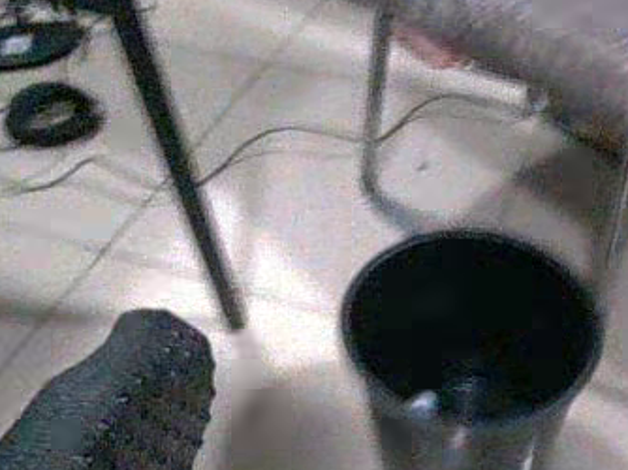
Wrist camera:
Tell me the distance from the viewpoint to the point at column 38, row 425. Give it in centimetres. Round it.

Approximately 7 cm.

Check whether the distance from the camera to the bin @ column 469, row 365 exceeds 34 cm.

Yep.

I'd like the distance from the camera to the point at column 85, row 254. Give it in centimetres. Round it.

Approximately 111 cm.

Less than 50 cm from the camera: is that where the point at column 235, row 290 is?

Nope.

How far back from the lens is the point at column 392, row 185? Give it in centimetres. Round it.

Approximately 113 cm.

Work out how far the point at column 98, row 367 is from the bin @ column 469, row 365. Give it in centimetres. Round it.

Approximately 79 cm.

